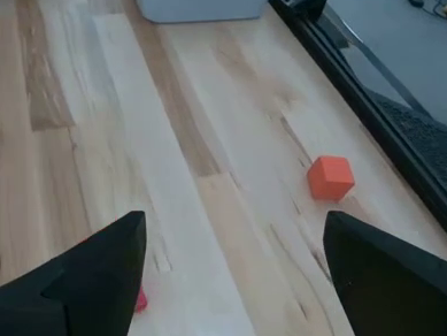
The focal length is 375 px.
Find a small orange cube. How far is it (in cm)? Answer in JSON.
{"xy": [331, 177], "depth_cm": 34.2}
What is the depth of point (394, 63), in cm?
213.4
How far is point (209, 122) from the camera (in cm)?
39.8
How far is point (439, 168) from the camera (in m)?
0.81
